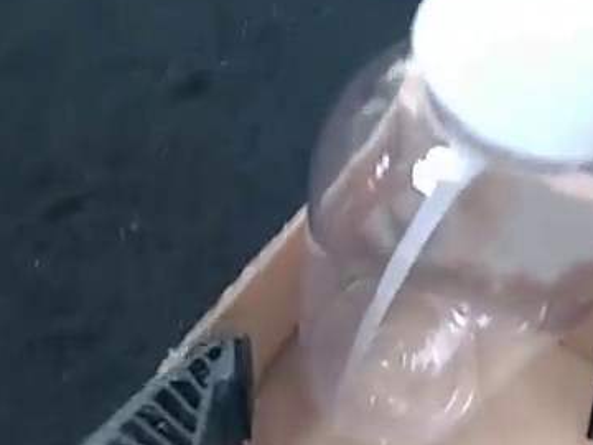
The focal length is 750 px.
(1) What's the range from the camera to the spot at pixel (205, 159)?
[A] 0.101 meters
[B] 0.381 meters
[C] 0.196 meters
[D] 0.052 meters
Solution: [C]
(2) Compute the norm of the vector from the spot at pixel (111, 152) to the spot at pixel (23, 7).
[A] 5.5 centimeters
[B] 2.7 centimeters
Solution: [A]
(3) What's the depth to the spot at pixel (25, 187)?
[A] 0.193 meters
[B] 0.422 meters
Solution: [A]
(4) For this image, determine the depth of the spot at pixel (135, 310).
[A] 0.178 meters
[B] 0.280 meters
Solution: [A]
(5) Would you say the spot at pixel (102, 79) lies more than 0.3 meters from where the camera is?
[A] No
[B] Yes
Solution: [A]
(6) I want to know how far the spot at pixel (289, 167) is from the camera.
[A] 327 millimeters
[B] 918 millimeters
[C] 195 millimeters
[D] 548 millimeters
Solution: [C]
